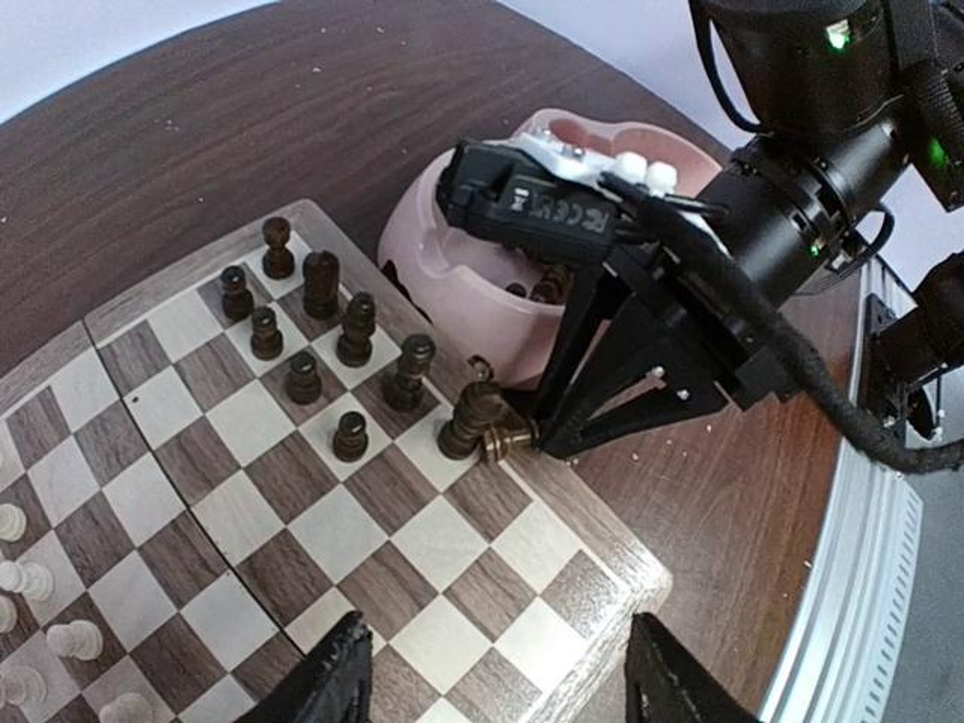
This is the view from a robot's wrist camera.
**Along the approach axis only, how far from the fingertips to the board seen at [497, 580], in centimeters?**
8.5 centimeters

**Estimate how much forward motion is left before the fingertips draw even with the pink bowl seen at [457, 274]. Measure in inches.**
6.8 inches

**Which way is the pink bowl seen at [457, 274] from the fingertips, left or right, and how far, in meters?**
left: 0.021 meters

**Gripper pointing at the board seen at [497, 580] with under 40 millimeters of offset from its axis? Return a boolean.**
false

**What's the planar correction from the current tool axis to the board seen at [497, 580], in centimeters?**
left: 0.1 centimeters, then down: 7.4 centimeters

